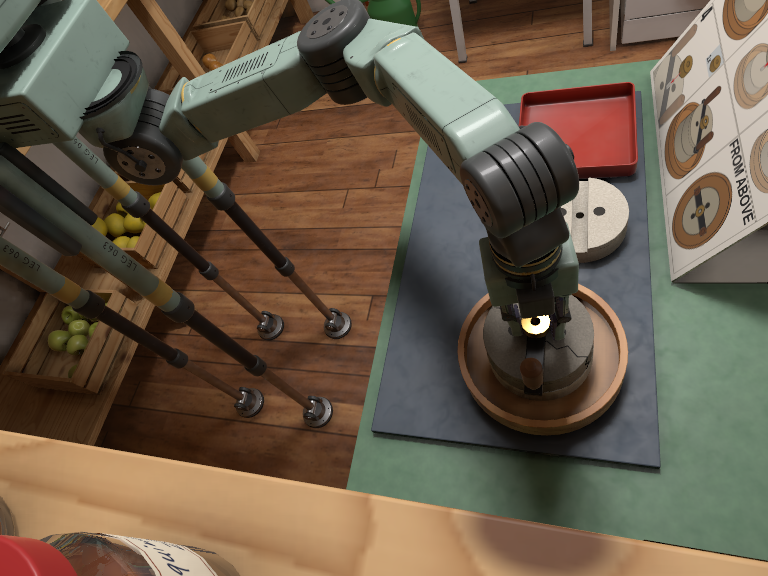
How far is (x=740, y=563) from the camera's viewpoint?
0.153 meters

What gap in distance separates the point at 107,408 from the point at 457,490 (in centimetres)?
133.9

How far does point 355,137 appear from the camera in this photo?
86.39 inches

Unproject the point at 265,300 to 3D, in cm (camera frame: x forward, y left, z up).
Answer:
(190.0, 43.4, -4.6)

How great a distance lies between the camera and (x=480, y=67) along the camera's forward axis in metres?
2.179

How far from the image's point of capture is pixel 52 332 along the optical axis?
1.709 m

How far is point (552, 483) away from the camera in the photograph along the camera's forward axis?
2.073ft

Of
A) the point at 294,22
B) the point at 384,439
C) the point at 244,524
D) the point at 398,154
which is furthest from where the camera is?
the point at 294,22

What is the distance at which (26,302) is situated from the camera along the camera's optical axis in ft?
6.300

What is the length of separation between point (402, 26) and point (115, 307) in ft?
4.742

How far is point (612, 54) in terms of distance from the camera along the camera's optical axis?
199.2 cm

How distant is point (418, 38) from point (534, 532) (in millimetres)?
492

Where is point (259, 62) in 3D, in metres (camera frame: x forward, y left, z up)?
(0.679, 0.163, 0.295)

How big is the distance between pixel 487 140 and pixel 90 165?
3.308 feet

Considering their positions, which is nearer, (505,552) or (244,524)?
(505,552)

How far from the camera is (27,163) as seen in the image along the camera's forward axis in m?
0.739

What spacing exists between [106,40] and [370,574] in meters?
0.816

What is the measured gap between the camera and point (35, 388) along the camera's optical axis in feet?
5.618

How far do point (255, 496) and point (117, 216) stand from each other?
1.968 m

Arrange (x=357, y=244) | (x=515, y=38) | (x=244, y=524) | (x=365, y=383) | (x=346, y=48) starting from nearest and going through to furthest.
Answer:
(x=244, y=524), (x=346, y=48), (x=365, y=383), (x=357, y=244), (x=515, y=38)

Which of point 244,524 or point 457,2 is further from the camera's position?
point 457,2

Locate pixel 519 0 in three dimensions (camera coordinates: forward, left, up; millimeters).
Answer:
(2321, -607, 1287)

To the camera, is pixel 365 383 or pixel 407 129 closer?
pixel 365 383
